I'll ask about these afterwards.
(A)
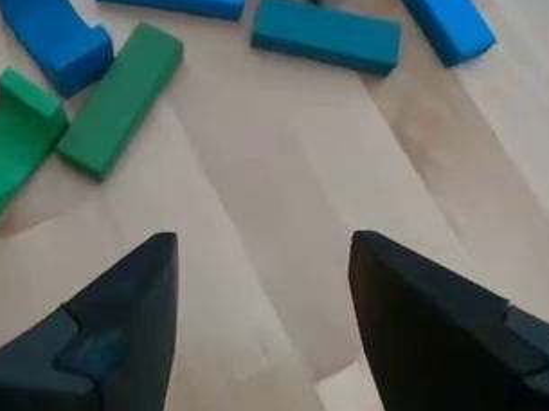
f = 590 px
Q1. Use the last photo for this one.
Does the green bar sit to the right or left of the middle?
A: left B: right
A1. A

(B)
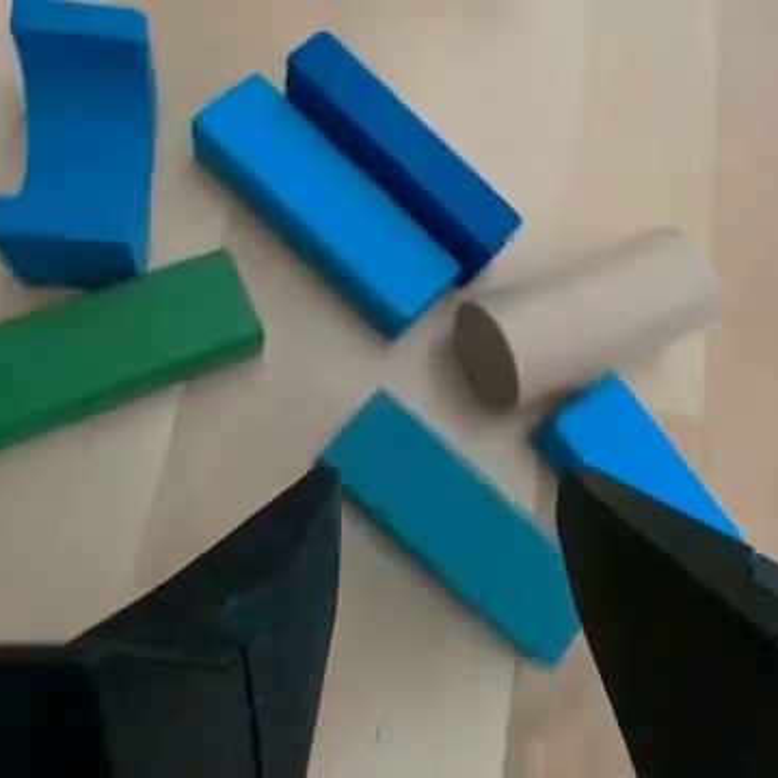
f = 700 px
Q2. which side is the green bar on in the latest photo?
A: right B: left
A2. B

